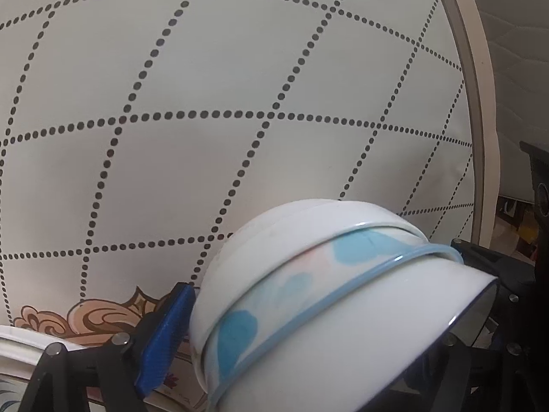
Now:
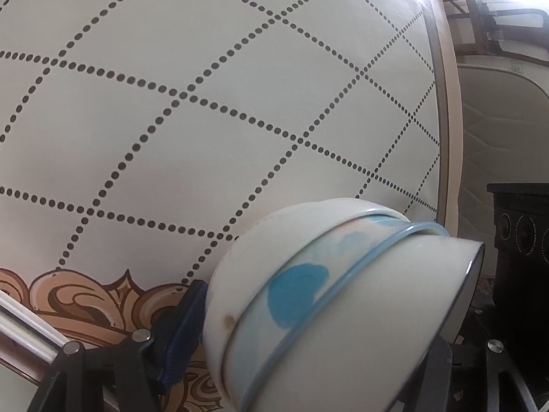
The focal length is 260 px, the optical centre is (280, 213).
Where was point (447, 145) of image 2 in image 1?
[472, 67]
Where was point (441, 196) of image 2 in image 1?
[475, 128]
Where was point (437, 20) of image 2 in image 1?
out of view
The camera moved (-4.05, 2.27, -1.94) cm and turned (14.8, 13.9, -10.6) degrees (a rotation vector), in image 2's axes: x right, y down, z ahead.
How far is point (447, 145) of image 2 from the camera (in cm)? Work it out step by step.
Match in image 1: (472, 67)
Lens distortion: too large to triangulate
Estimated depth ≈ 21.4 cm
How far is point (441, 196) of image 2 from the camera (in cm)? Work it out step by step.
Match in image 1: (475, 128)
Lens distortion: too large to triangulate
Estimated depth ≈ 23.1 cm
